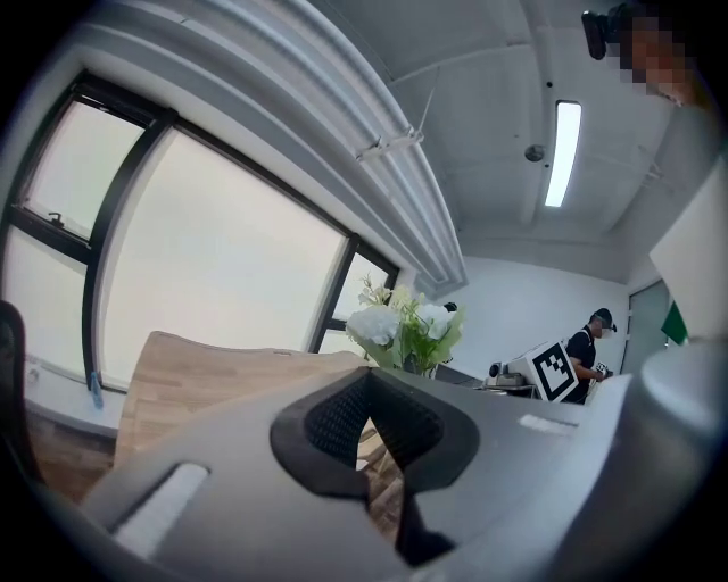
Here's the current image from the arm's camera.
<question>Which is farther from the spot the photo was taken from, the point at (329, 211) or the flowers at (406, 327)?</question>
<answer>point at (329, 211)</answer>
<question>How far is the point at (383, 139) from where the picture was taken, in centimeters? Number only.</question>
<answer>74.4</answer>
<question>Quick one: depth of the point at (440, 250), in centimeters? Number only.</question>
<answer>182.4</answer>
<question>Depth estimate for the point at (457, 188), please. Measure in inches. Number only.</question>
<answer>86.5</answer>
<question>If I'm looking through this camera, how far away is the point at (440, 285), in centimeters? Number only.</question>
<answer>283.3</answer>
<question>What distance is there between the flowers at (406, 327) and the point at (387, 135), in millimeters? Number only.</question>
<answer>974</answer>
